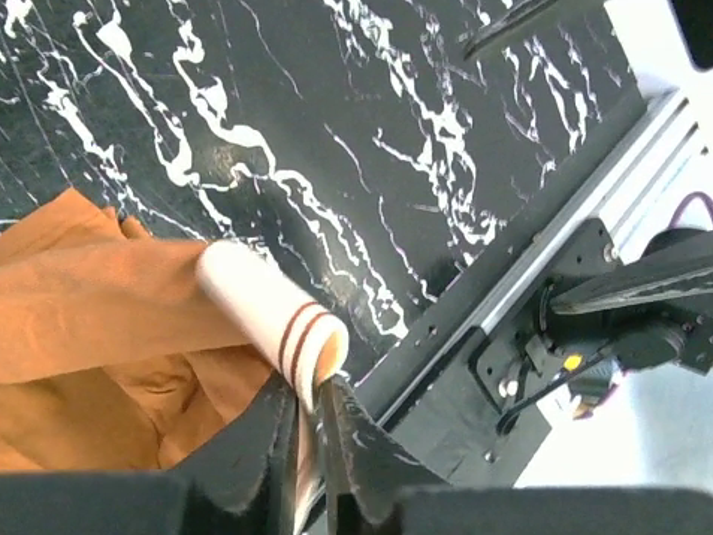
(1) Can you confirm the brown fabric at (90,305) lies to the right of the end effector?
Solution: No.
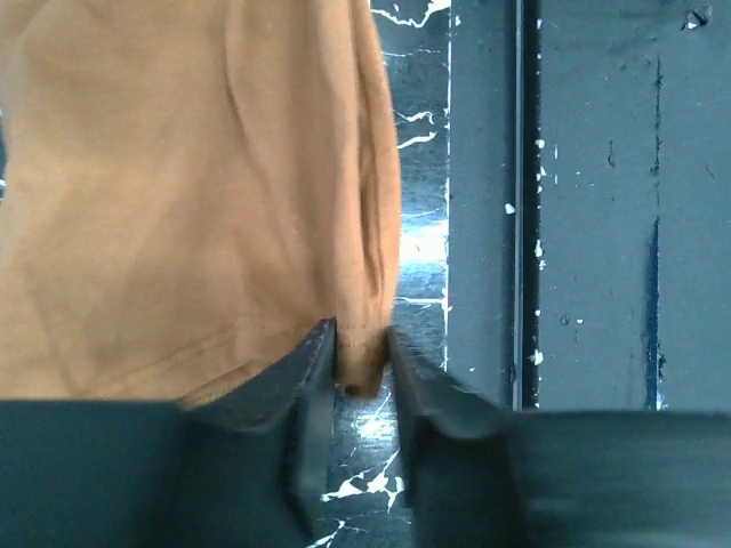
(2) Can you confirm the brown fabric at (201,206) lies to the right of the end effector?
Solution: No.
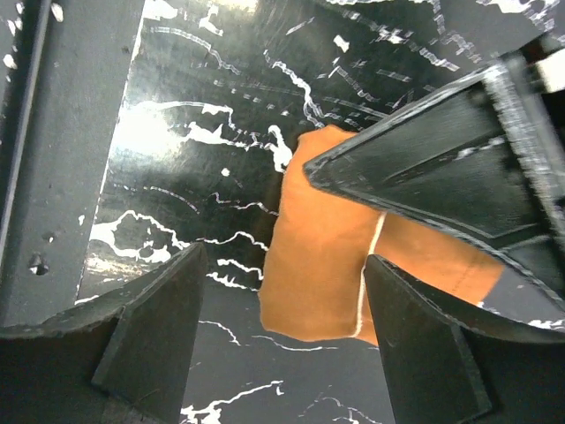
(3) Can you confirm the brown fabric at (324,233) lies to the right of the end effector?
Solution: Yes.
